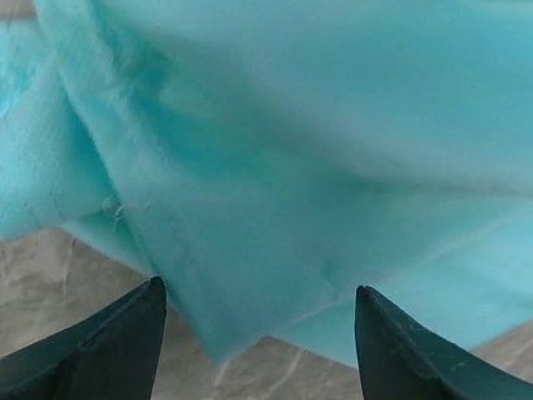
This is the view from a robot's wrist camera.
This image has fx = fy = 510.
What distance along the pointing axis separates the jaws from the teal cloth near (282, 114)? 39 millimeters
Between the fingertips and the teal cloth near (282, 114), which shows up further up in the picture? the teal cloth near (282, 114)
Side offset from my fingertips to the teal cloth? 6 millimeters to the right
